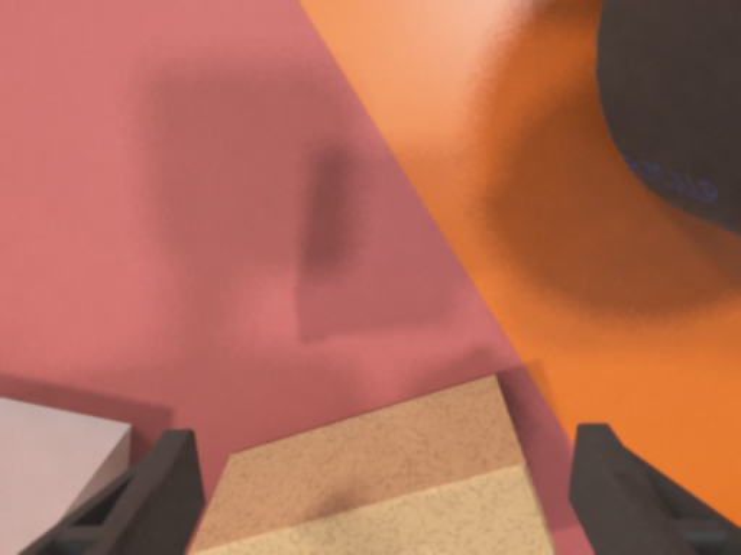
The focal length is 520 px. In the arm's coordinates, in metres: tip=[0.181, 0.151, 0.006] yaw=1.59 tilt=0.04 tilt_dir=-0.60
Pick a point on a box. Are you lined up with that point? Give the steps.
Box: pixel (385, 486)
Going straight down, the gripper lands at: (386, 335)
Error right in the picture ≈ 0.000 m
Error up in the picture ≈ -0.020 m
Picture right, in the arm's axes = (cos(yaw), sin(yaw)) = (cos(1.59), sin(1.59)) = (-0.019, 1.000)
Picture up, in the arm's axes = (-sin(yaw), cos(yaw)) = (-1.000, -0.019)
Move = error right × picture right + error up × picture up = 0.000 × (-0.019, 1.000) + (-0.020) × (-1.000, -0.019) = (0.020, 0.000) m
Target = tip + move = (0.181, 0.151) + (0.020, 0.000) = (0.201, 0.151) m
Length of the move = √(0.020² + 0.000²) = 0.02000 m
Lined up (within 0.02 m)? 0.02000 ≥ 0.02, so no
